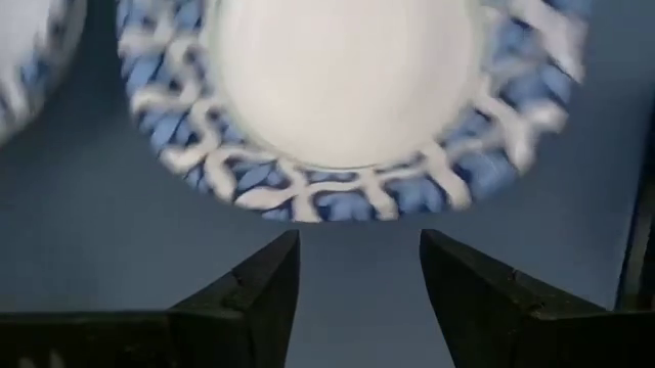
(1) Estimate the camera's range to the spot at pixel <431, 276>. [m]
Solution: 0.096 m
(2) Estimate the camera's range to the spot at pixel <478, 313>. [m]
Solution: 0.072 m
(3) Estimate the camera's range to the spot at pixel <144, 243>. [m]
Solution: 0.178 m
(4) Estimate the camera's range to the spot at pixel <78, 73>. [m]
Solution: 0.181 m
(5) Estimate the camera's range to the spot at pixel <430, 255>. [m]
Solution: 0.097 m
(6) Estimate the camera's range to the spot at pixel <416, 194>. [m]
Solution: 0.113 m
